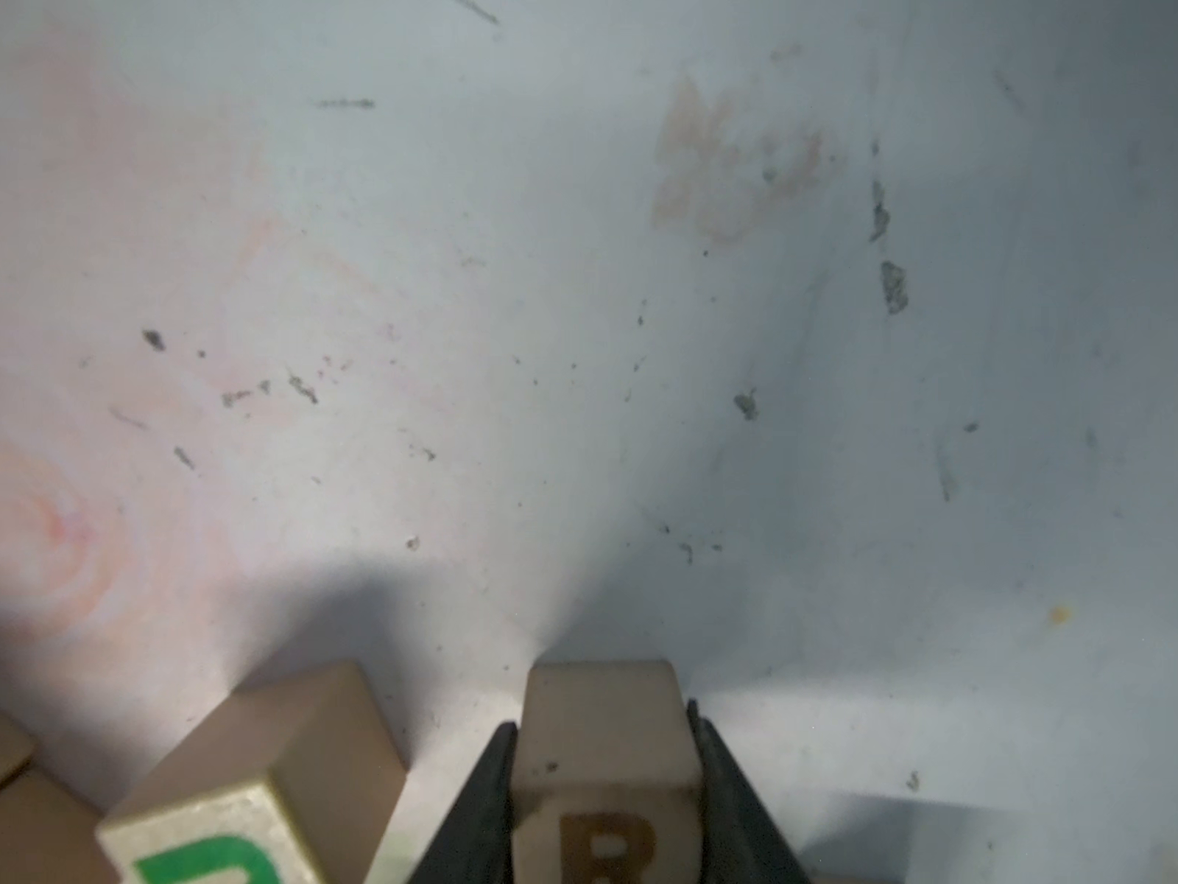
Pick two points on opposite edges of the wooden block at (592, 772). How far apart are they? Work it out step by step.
Actual size ≈ 2.9 cm
Opposite edges: (512, 772), (702, 772)
Size in the image = 702 - 512 = 190 px
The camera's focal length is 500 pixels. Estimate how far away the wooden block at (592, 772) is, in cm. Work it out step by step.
Depth = focal length * actual size / size in the image = 500 * 2.9 / 190 = 7.6 cm
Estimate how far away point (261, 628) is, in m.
0.100
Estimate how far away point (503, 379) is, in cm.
9.1
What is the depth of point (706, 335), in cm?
9.1
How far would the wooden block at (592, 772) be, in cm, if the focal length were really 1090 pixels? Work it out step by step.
Depth = focal length * actual size / size in the image = 1090 * 2.9 / 190 = 16.6 cm
